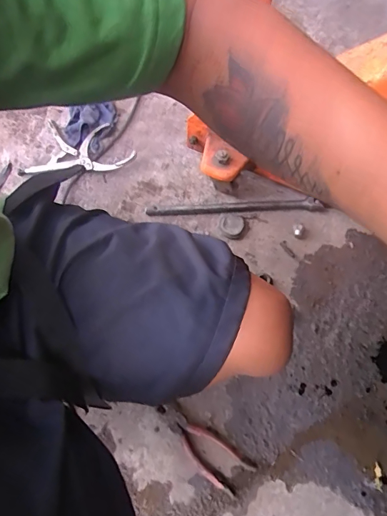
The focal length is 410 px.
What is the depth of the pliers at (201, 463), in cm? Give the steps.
Opposite edges: (185, 419), (251, 471)
Actual size across the view ≈ 13.4 cm
Size in pixels = √((251 - 185)² + (471 - 419)²) = 84 px
Depth = focal length × actual size / size in pixels = 410 × 13.4 / 84 = 65.4 cm
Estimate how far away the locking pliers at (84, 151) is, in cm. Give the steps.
Opposite edges: (20, 170), (122, 166)
Actual size across the view ≈ 22.0 cm
Size in pixels = √((122 - 20)² + (170 - 166)²) = 102 px
Depth = focal length × actual size / size in pixels = 410 × 22.0 / 102 = 88.4 cm
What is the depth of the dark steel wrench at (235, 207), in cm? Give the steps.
Opposite edges: (145, 211), (325, 204)
Actual size across the view ≈ 36.3 cm
Size in pixels = √((325 - 145)² + (211 - 204)²) = 180 px
Depth = focal length × actual size / size in pixels = 410 × 36.3 / 180 = 82.7 cm
